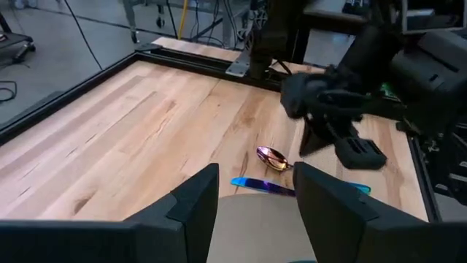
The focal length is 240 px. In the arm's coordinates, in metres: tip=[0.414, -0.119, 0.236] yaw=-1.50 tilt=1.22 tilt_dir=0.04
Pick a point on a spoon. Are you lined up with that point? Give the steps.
Spoon: pixel (271, 157)
Going straight down, the gripper lands: below the image
Gap right in the image ≈ 0.072 m
Gap up in the image ≈ 0.232 m
Image right, in the arm's axes = (cos(yaw), sin(yaw)) = (cos(-1.50), sin(-1.50)) = (0.071, -0.997)
Image up, in the arm's axes = (-sin(yaw), cos(yaw)) = (0.997, 0.071)
Move = gap right × image right + gap up × image up = 0.072 × (0.071, -0.997) + 0.232 × (0.997, 0.071) = (0.236, -0.055) m
Target = tip + move = (0.414, -0.119) + (0.236, -0.055) = (0.650, -0.174) m
Distance to move = √(0.236² + (-0.055)²) = 0.242 m
Lined up (within 0.02 m)? 0.242 ≥ 0.02, so no
